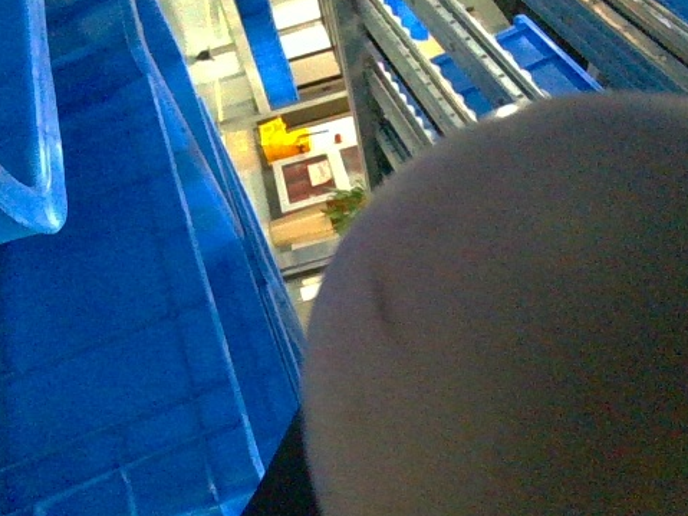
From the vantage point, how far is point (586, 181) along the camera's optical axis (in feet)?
0.224

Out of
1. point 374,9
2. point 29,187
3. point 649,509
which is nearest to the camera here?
point 649,509

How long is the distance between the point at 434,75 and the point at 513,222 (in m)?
0.928

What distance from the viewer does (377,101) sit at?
1292 millimetres

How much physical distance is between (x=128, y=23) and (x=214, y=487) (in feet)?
1.592

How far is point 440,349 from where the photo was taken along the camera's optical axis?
0.069 meters

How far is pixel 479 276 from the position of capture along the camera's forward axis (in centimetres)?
6.9

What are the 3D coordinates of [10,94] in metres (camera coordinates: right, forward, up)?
(-0.114, 0.190, 0.056)

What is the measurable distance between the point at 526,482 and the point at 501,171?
3.7 centimetres

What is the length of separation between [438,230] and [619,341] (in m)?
0.024

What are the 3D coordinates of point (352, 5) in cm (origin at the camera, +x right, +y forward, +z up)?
(1.7, 113.0, 50.4)

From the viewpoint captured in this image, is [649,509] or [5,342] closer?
[649,509]

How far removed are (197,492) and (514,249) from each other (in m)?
0.310

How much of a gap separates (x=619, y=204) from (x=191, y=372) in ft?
1.097

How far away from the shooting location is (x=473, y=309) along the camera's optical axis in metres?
0.068

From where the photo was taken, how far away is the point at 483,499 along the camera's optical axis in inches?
2.62

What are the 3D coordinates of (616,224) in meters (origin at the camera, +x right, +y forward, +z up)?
(0.031, 0.066, 0.004)

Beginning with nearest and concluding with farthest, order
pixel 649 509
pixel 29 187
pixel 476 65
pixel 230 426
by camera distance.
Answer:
1. pixel 649 509
2. pixel 29 187
3. pixel 230 426
4. pixel 476 65

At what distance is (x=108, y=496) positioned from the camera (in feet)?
1.084

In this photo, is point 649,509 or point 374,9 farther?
point 374,9

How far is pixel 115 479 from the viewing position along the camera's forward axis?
0.335 metres

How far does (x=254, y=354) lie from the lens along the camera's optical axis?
28.62 inches

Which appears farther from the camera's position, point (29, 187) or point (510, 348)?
point (29, 187)
